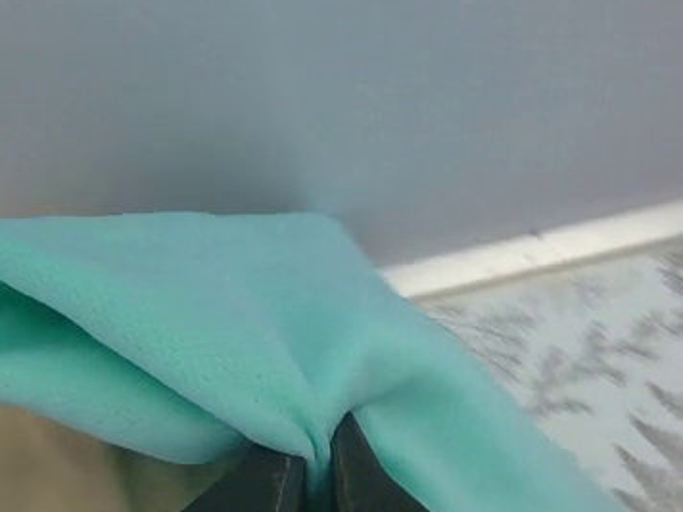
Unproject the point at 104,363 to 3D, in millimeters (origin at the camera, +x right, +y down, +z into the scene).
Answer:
(-43, 19, 133)

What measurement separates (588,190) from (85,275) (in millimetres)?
329

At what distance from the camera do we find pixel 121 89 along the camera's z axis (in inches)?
10.29

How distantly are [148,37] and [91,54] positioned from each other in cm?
1.9

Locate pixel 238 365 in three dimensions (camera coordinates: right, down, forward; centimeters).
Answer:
(-1.6, 1.8, 11.9)

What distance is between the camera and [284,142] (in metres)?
0.31

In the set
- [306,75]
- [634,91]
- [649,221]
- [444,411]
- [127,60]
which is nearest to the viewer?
[444,411]

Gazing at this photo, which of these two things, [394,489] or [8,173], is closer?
[394,489]

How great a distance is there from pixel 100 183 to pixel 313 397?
211 millimetres

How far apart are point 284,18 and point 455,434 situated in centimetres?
14.8

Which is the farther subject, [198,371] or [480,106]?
[480,106]

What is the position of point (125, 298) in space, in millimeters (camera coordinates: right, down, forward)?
(-36, 7, 123)

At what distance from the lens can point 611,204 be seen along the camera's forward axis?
16.63 inches

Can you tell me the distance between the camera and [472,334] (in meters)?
0.40

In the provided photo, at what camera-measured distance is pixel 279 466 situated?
10.5cm

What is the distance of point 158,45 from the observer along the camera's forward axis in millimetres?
247

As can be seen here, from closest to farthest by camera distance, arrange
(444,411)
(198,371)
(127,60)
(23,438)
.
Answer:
(198,371)
(444,411)
(127,60)
(23,438)

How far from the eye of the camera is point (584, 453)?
0.37 m

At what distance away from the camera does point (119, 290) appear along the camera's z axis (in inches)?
4.88

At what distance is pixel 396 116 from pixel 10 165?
0.15 m

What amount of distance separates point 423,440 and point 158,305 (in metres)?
0.07

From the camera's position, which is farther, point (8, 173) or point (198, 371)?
point (8, 173)

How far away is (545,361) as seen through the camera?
0.39 metres
